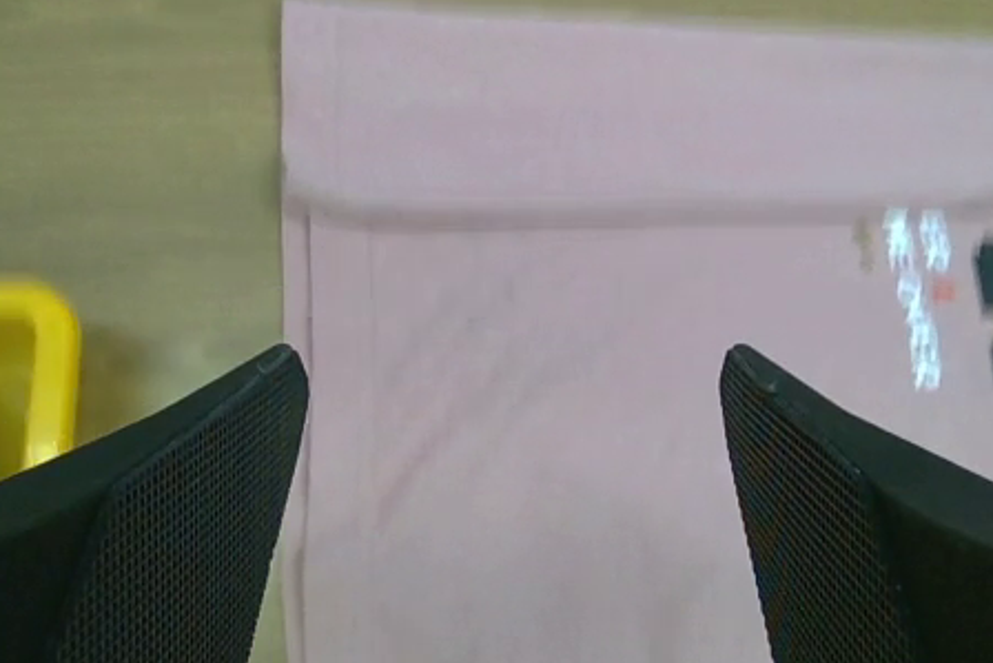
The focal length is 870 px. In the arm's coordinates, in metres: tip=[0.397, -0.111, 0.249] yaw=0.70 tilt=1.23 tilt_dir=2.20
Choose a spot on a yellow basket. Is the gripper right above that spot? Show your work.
Yellow basket: at (9, 333)
Going straight down, the gripper lands at: (413, 485)
Offset right in the picture ≈ -0.149 m
Offset up in the picture ≈ 0.045 m
Picture right, in the arm's axes = (cos(yaw), sin(yaw)) = (cos(0.70), sin(0.70)) = (0.765, 0.644)
Picture up, in the arm's axes = (-sin(yaw), cos(yaw)) = (-0.644, 0.765)
Move = offset right × picture right + offset up × picture up = -0.149 × (0.765, 0.644) + 0.045 × (-0.644, 0.765) = (-0.143, -0.062) m
Target = tip + move = (0.397, -0.111) + (-0.143, -0.062) = (0.254, -0.173) m
Distance to move = √((-0.143)² + (-0.062)²) = 0.156 m
Lined up (within 0.02 m)? 0.156 ≥ 0.02, so no
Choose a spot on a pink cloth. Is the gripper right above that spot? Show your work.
Pink cloth: at (546, 213)
Going straight down, the gripper lands at: (413, 485)
Offset right in the picture ≈ 0.055 m
Offset up in the picture ≈ 0.123 m
Picture right, in the arm's axes = (cos(yaw), sin(yaw)) = (cos(0.70), sin(0.70)) = (0.765, 0.644)
Picture up, in the arm's axes = (-sin(yaw), cos(yaw)) = (-0.644, 0.765)
Move = offset right × picture right + offset up × picture up = 0.055 × (0.765, 0.644) + 0.123 × (-0.644, 0.765) = (-0.037, 0.130) m
Target = tip + move = (0.397, -0.111) + (-0.037, 0.130) = (0.360, 0.019) m
Distance to move = √((-0.037)² + 0.130²) = 0.135 m
Lined up (within 0.02 m)? 0.135 ≥ 0.02, so no
